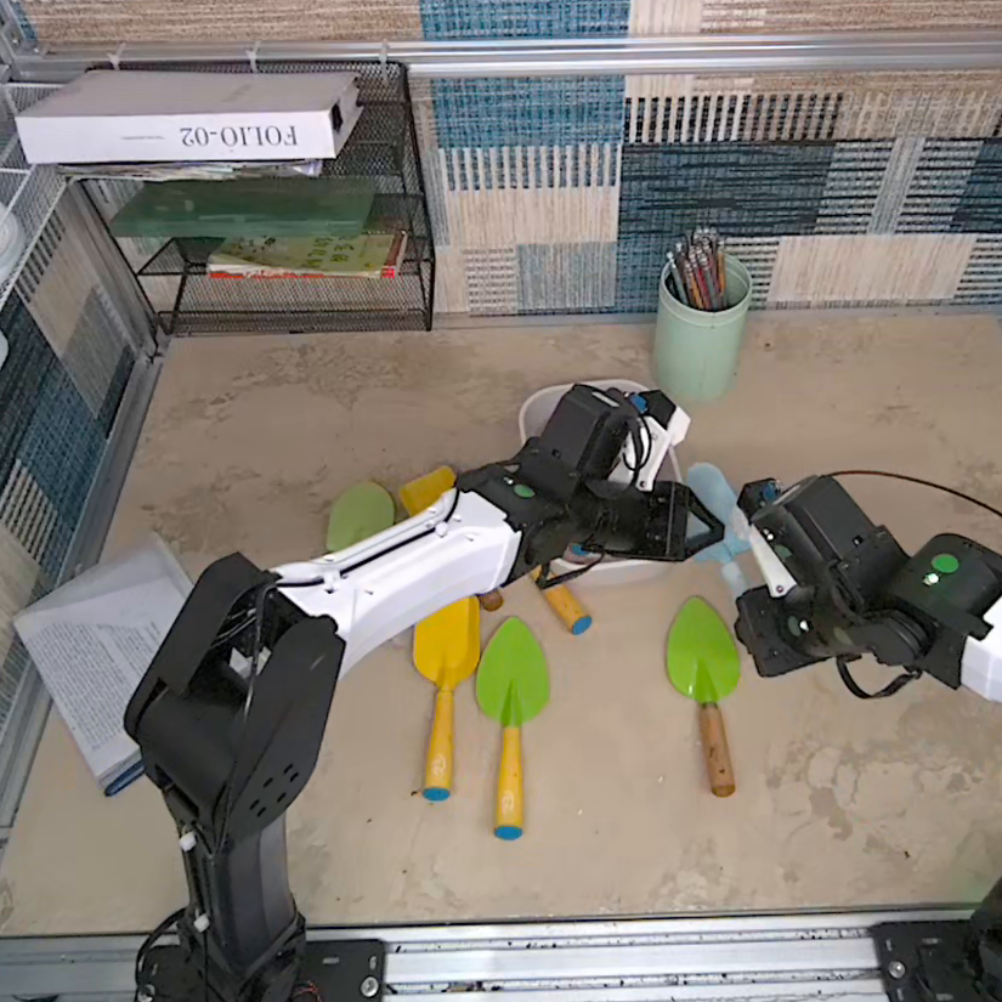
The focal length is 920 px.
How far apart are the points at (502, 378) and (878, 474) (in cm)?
55.3
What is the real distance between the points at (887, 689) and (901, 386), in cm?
61.2
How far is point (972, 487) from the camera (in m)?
1.063
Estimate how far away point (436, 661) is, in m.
0.924
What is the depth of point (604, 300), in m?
1.254
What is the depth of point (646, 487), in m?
0.784
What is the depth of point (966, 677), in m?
0.542
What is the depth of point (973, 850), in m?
0.822
